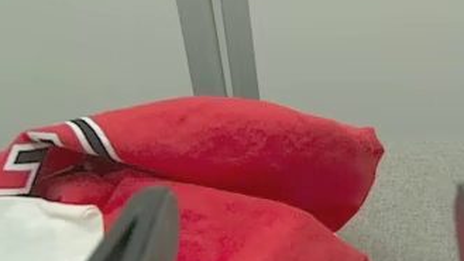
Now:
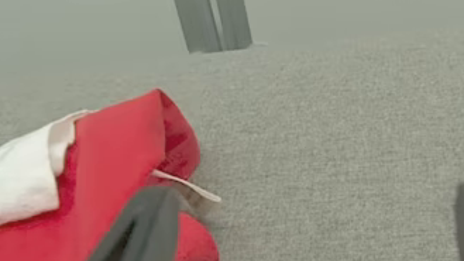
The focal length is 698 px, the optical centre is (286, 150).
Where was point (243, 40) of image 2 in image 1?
hidden
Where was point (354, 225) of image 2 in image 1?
out of view
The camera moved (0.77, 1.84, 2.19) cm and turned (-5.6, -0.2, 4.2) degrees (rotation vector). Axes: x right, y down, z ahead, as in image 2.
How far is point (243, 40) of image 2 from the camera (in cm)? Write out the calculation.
Match in image 1: hidden, so can't triangulate
Estimated depth ≈ 78.2 cm
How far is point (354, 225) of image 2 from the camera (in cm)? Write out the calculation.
Match in image 1: out of view, so can't triangulate
Estimated depth ≈ 27.8 cm
